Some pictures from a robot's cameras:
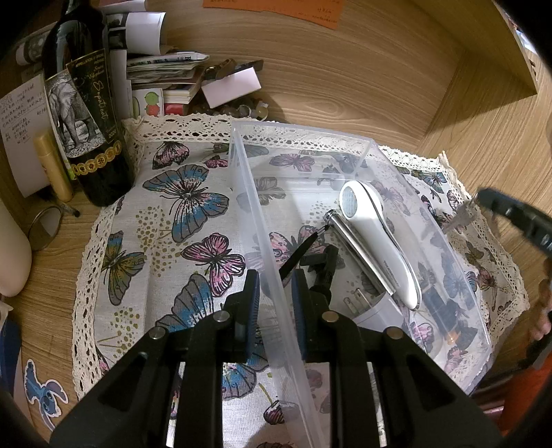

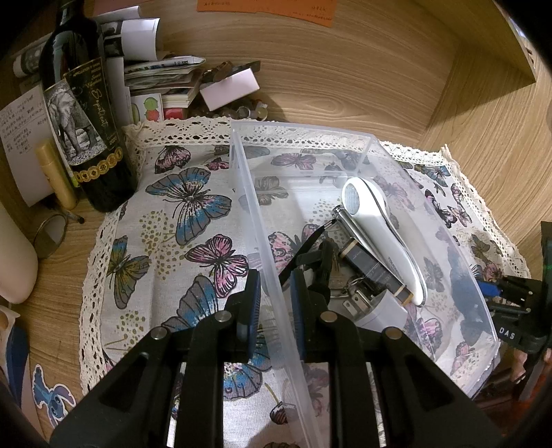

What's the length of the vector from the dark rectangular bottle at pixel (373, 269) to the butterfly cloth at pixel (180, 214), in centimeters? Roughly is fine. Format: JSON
{"result_cm": 18}
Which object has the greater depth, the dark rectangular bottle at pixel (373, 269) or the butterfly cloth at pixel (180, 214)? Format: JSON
{"result": "butterfly cloth"}
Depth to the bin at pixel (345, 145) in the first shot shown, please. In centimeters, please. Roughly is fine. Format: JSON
{"result_cm": 21}
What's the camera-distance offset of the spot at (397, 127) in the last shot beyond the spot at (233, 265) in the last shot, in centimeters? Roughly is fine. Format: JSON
{"result_cm": 22}
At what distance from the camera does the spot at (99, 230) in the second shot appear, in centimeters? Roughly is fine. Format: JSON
{"result_cm": 17}
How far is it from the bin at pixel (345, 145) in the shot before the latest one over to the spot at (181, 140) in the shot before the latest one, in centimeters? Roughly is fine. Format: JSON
{"result_cm": 19}
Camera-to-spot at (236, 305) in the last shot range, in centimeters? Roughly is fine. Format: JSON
{"result_cm": 9}
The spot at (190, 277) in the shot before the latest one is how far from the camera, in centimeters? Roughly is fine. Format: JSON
{"result_cm": 15}
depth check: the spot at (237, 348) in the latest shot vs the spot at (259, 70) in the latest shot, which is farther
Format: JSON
{"result": "spot at (259, 70) in the latest shot"}
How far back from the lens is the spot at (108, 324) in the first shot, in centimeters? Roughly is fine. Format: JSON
{"result_cm": 11}
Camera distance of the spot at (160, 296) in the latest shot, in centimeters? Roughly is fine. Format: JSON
{"result_cm": 14}
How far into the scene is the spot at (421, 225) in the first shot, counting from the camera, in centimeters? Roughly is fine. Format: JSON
{"result_cm": 16}
